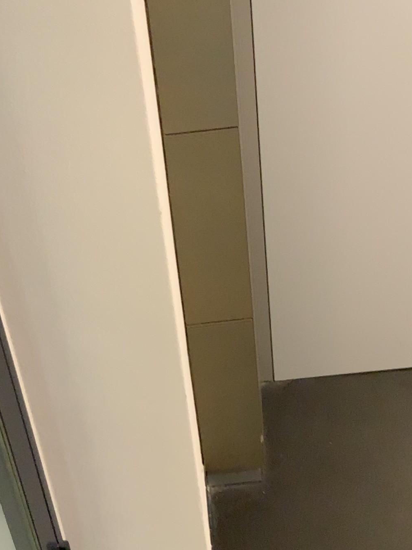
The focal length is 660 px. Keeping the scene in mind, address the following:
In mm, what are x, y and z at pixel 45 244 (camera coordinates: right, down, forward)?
(-293, -55, 1197)

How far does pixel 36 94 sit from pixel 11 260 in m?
0.31

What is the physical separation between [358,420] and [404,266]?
54 cm

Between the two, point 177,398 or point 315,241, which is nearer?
point 177,398

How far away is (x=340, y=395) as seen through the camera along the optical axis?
231cm

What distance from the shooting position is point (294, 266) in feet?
7.30

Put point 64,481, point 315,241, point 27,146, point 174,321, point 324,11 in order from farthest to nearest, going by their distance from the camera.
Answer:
point 315,241 → point 324,11 → point 64,481 → point 174,321 → point 27,146

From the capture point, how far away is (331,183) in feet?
6.85

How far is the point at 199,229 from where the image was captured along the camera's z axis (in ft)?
5.20

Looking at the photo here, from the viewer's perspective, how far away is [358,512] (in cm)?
183

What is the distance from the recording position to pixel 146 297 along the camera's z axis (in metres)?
1.26

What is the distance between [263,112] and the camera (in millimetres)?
1976

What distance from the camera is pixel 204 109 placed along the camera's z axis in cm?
146

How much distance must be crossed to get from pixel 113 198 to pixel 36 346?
347 millimetres

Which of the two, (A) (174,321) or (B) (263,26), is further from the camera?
(B) (263,26)

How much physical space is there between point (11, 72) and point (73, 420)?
0.71 m

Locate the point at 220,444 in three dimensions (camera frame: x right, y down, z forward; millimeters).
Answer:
(42, 494, 1913)

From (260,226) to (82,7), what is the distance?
117cm

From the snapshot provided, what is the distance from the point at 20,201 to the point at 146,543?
88 centimetres

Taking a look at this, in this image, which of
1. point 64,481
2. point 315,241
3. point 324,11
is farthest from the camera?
point 315,241

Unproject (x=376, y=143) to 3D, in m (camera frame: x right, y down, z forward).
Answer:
(0.53, -0.41, 2.03)

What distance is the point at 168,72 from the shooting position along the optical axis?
1.42 meters

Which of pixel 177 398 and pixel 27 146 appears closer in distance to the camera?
pixel 27 146
